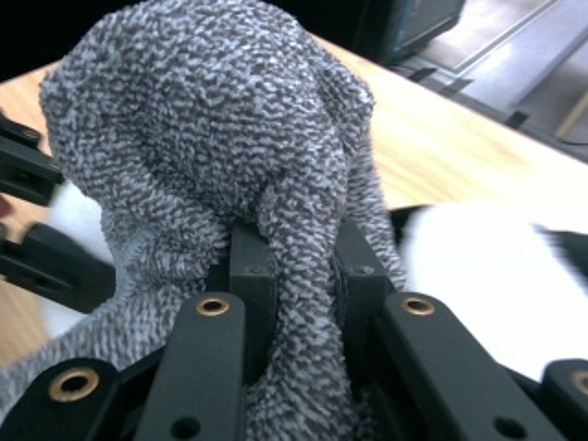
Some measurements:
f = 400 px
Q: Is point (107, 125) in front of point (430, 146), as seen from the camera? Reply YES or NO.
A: YES
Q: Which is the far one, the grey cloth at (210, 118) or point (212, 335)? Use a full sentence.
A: Checking the grey cloth at (210, 118) against point (212, 335), the farther from the camera turns out to be the grey cloth at (210, 118).
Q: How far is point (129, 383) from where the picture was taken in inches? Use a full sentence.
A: In camera coordinates, point (129, 383) has a depth of 2.4 inches.
